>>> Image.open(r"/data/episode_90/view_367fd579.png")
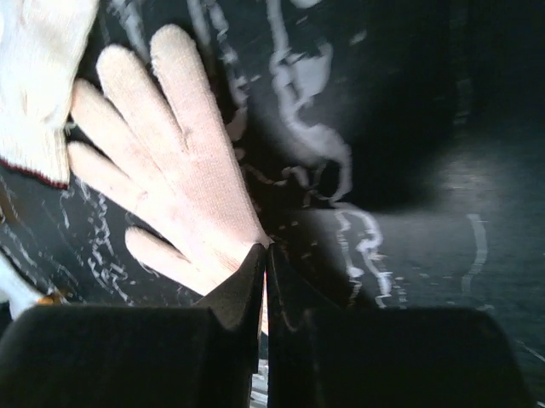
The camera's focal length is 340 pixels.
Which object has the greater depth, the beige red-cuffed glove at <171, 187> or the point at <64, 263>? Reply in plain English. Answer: Checking the beige red-cuffed glove at <171, 187> against the point at <64, 263>, the farther from the camera turns out to be the point at <64, 263>.
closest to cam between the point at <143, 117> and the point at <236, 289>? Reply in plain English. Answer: Of the point at <143, 117> and the point at <236, 289>, the lower depth value goes to the point at <236, 289>.
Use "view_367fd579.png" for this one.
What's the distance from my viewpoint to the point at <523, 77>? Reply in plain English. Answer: From the lens, the point at <523, 77> is about 0.100 meters away.
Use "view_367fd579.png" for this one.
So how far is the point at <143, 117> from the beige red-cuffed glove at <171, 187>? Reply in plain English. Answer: Measured point to point, the point at <143, 117> and the beige red-cuffed glove at <171, 187> are 0.039 meters apart.
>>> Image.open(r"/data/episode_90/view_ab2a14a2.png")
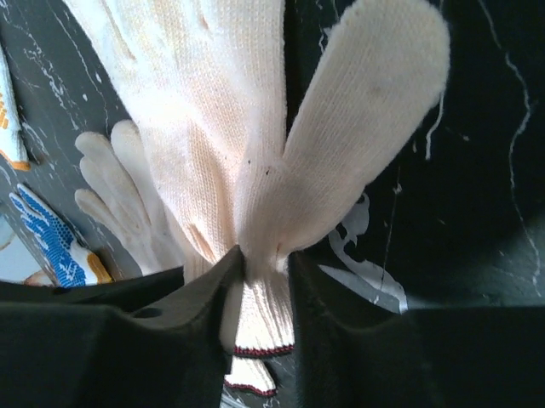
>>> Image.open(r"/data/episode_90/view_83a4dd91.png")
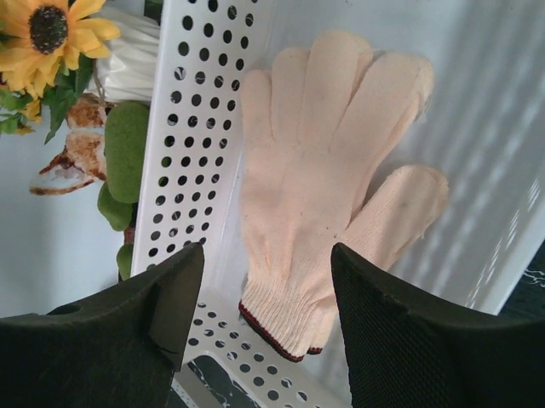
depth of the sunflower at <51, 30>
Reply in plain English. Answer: The camera's distance to the sunflower at <51, 30> comes out to 0.244 meters.
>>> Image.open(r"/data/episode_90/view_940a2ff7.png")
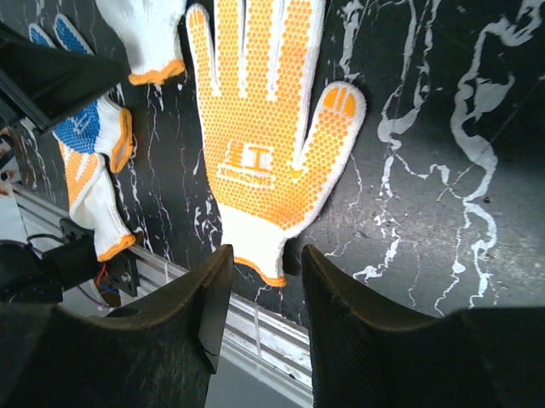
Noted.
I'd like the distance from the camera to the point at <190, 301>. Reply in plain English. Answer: The z-distance from the camera to the point at <190, 301> is 0.082 meters.
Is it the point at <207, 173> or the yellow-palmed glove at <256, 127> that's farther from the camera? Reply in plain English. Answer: Between the point at <207, 173> and the yellow-palmed glove at <256, 127>, the more distant from the lens is the point at <207, 173>.
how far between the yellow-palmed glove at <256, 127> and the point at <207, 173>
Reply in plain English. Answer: The Euclidean distance from the yellow-palmed glove at <256, 127> to the point at <207, 173> measures 0.069 meters.
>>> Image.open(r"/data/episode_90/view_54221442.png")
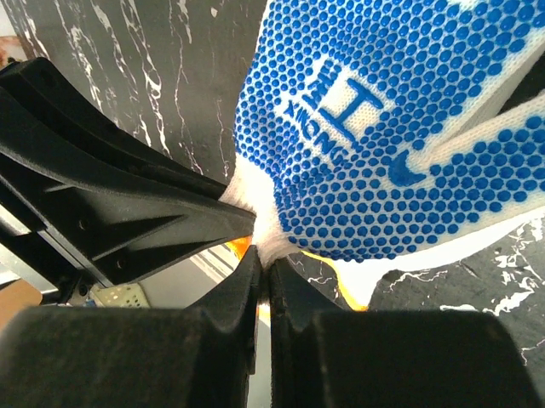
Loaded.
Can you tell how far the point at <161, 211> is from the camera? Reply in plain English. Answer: Looking through the camera, the point at <161, 211> is about 0.157 meters away.
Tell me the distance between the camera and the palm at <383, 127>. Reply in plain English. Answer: From the lens, the palm at <383, 127> is about 0.113 meters away.
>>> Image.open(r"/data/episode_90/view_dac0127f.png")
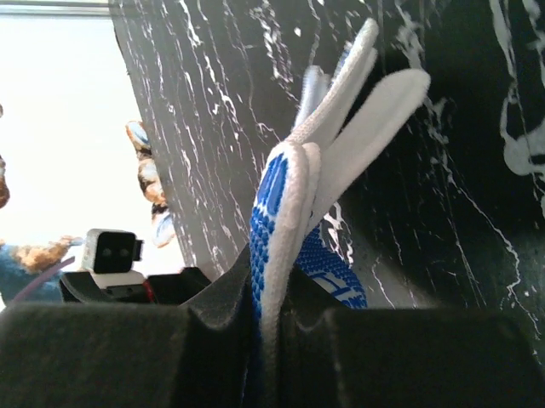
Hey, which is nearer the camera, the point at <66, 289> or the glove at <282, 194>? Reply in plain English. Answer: Looking at the point at <66, 289> and the glove at <282, 194>, what sits nearer the lens is the glove at <282, 194>.
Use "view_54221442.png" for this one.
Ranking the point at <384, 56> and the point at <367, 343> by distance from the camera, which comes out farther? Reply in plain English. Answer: Given the point at <384, 56> and the point at <367, 343>, the farther one from the lens is the point at <384, 56>.
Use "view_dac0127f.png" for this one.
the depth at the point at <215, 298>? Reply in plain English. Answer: The range from the camera to the point at <215, 298> is 0.084 meters.
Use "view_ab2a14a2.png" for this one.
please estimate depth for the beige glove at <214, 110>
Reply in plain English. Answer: The beige glove at <214, 110> has a depth from the camera of 0.125 meters.
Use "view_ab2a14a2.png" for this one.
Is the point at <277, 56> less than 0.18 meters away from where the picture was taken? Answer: Yes
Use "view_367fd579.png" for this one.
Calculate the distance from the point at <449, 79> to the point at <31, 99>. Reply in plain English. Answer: The estimated distance from the point at <31, 99> to the point at <449, 79> is 0.205 meters.
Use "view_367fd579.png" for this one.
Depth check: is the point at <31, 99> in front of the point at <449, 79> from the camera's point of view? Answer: No
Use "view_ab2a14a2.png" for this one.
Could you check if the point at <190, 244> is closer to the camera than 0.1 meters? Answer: No
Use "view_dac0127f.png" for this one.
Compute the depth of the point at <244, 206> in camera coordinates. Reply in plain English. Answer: The camera is separated from the point at <244, 206> by 0.355 meters.
